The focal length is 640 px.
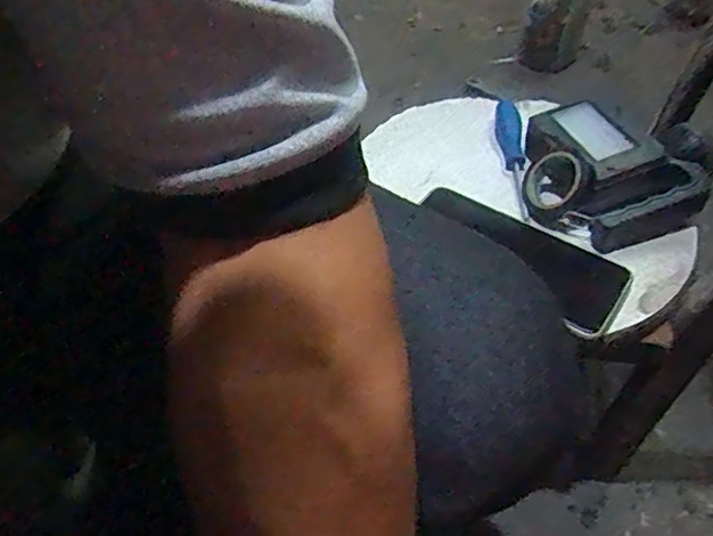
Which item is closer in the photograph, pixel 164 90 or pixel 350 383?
pixel 164 90

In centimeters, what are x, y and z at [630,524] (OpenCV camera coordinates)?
(24.9, 23.2, 57.8)

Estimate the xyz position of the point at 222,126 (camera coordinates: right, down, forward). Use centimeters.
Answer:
(-3.5, -3.7, 16.7)

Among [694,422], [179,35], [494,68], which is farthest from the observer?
[494,68]

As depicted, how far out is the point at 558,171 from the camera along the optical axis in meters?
0.515

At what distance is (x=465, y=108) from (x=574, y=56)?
0.598 m

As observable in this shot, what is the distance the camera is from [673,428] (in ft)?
2.053

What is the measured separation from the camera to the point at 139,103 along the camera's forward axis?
15.9cm

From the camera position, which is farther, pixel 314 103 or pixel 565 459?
pixel 565 459

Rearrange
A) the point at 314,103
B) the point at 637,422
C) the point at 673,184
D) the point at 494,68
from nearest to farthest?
1. the point at 314,103
2. the point at 673,184
3. the point at 637,422
4. the point at 494,68

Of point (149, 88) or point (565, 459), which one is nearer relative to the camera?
point (149, 88)

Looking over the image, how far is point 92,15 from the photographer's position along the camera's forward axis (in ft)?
0.474

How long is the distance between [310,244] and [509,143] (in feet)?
1.327

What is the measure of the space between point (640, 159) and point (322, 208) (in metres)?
0.405

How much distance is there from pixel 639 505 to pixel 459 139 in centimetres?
38.1

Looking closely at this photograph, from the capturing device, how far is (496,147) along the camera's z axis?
56.9 centimetres

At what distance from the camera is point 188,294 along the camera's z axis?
19.7cm

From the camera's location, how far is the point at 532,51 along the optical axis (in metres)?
1.140

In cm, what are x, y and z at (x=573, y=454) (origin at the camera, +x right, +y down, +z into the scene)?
(21.8, 18.7, 63.8)

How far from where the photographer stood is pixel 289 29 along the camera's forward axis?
16.3 cm

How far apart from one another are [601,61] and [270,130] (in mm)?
1076

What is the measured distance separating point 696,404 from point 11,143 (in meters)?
0.659

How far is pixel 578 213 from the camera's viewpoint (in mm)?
502
